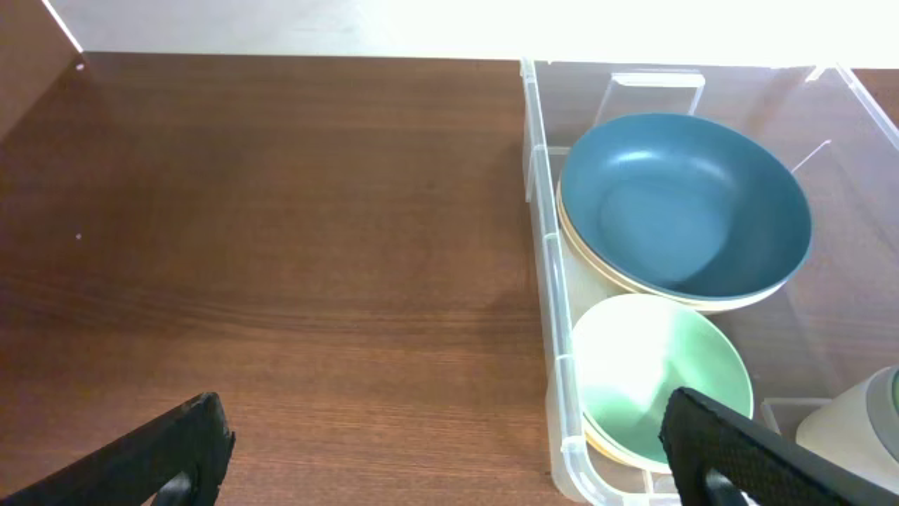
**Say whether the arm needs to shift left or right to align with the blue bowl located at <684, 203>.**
Right

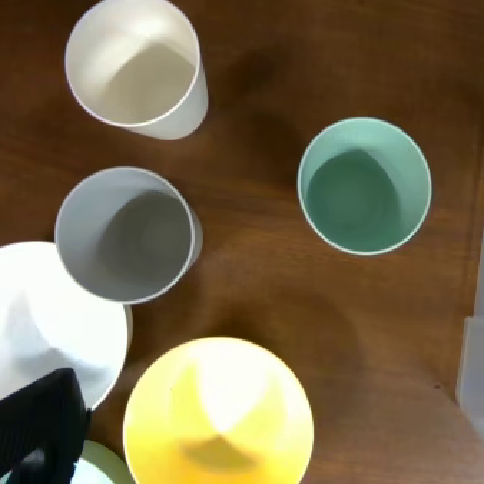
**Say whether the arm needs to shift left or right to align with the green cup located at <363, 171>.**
Right

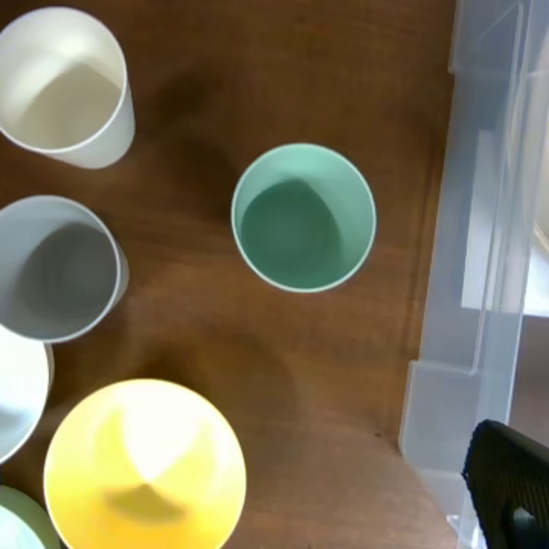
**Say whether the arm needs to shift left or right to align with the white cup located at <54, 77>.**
Left

